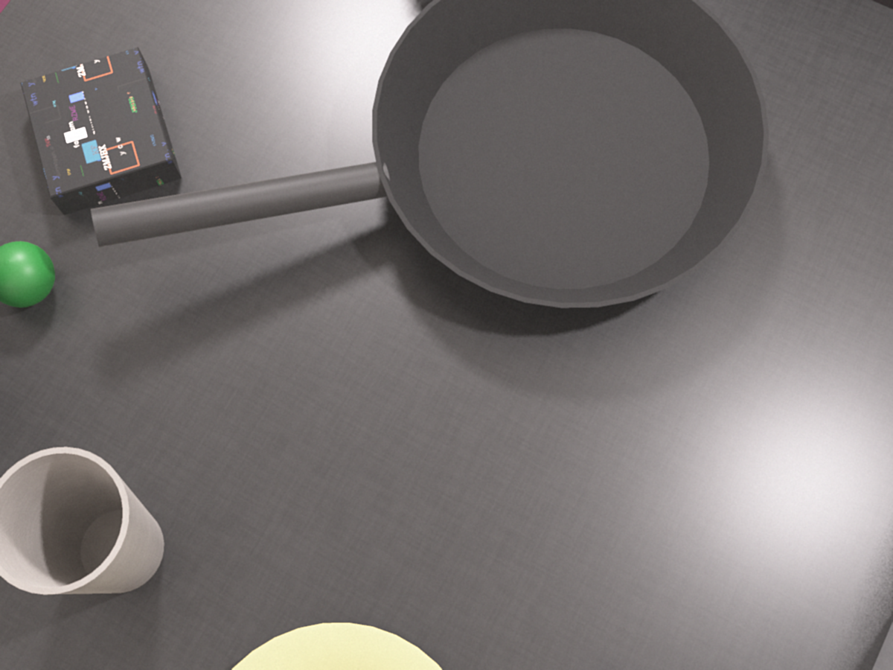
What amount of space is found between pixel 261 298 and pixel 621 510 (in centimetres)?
25.3

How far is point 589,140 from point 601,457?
0.21 m

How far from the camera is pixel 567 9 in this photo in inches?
28.76

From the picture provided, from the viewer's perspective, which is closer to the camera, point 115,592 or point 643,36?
point 115,592

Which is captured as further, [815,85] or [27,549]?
[815,85]

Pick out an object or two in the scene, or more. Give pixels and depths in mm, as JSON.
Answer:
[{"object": "cup", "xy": [74, 526], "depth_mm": 623}, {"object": "pan", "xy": [537, 149], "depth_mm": 712}]

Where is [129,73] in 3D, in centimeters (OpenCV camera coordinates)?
(-20.2, -16.7, 70.6)

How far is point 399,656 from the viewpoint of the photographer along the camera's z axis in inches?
23.71

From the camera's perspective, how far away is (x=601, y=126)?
716mm

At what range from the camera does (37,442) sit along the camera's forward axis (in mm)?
659

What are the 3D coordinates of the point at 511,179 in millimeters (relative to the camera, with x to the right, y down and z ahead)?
(41, -99, 705)

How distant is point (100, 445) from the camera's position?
658 mm

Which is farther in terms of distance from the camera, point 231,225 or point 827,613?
point 231,225

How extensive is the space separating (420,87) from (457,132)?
3.7 cm

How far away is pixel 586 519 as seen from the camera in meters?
0.64

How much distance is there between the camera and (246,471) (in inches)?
25.66

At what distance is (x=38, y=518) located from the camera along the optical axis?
583mm

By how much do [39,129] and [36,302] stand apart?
112 millimetres
